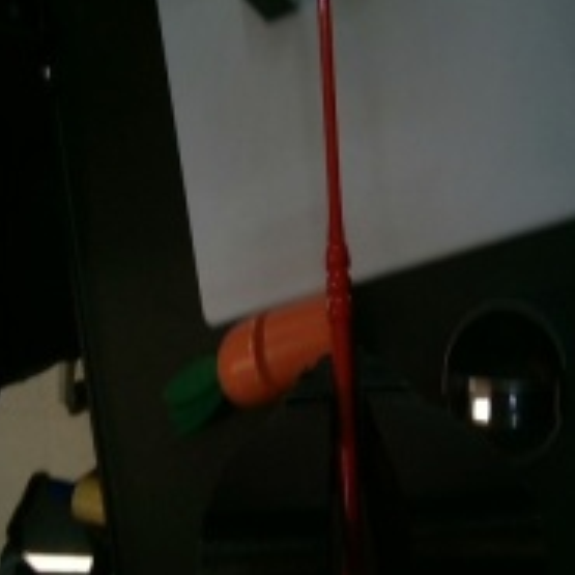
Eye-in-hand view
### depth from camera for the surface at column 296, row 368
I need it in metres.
0.280

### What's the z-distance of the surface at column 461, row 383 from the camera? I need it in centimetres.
25.0

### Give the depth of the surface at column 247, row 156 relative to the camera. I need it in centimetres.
31.1

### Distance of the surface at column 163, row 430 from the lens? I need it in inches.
13.9

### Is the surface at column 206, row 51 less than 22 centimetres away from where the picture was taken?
no

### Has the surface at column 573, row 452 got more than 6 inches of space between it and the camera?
yes

